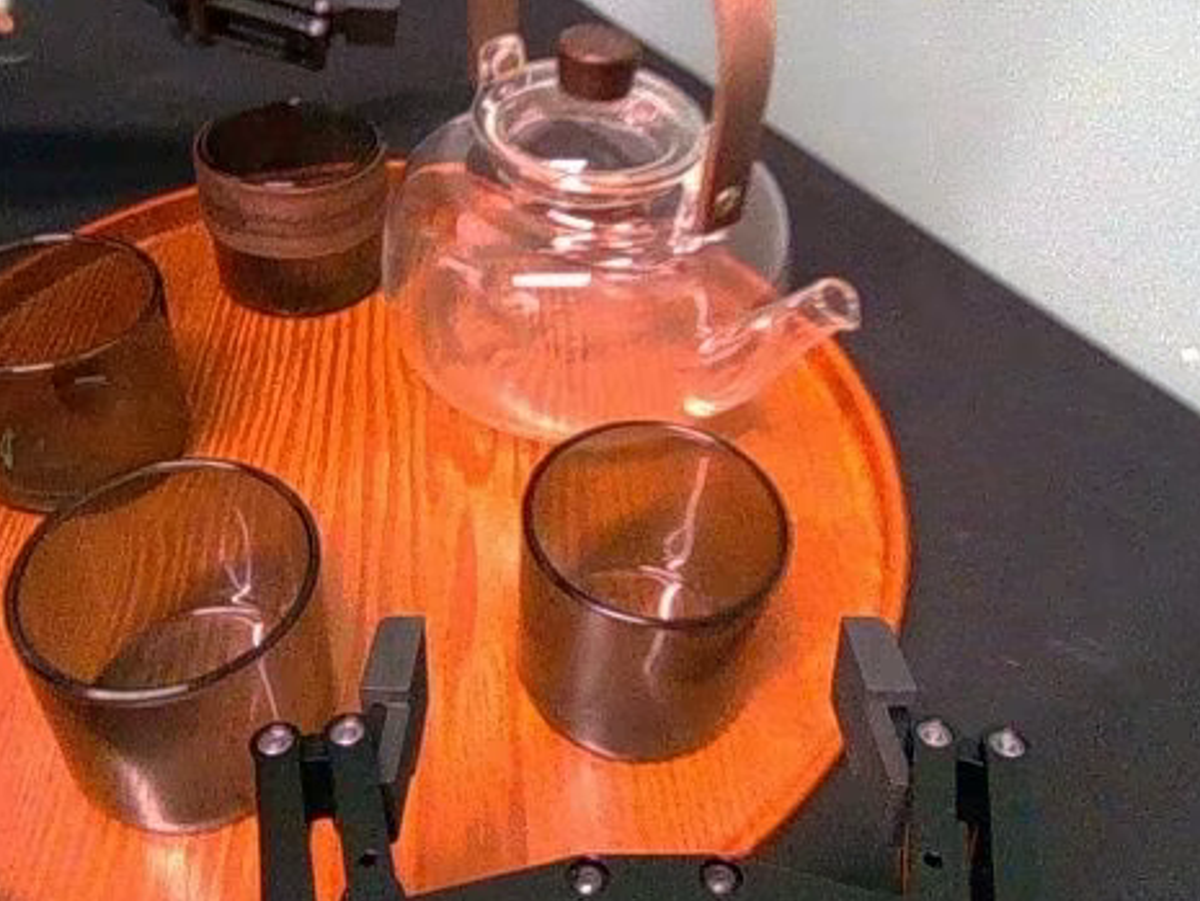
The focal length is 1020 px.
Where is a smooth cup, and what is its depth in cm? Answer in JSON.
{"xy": [651, 522], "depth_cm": 29.3}
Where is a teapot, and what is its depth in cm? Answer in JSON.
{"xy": [587, 231], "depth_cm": 30.7}
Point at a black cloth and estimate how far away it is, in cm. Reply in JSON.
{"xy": [1190, 631], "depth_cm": 30.8}
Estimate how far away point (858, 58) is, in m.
0.50
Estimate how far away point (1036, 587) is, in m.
0.32
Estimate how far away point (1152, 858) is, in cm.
25.1
